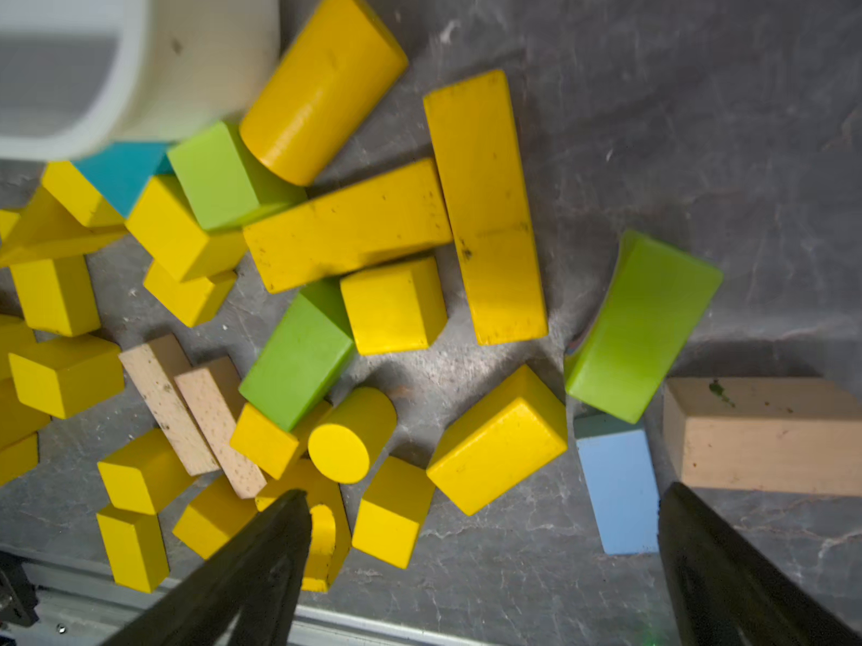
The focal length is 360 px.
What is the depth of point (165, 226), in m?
0.148
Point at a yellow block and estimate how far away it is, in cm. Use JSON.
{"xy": [496, 441], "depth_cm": 14.9}
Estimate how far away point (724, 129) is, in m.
0.127
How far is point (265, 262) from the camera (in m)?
0.160
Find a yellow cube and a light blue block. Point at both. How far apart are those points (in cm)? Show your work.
Yellow cube: pixel (390, 513), depth ≈ 17.0 cm
Light blue block: pixel (620, 485), depth ≈ 15.9 cm
Difference across the image ≈ 10.5 cm
Depth difference = 17.0 - 15.9 = 1.1 cm
Straight-line distance = √(difference across the image² + depth difference²) = √(10.5² + 1.1²) = 10.6 cm
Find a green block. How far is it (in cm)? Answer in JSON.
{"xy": [643, 328], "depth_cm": 12.4}
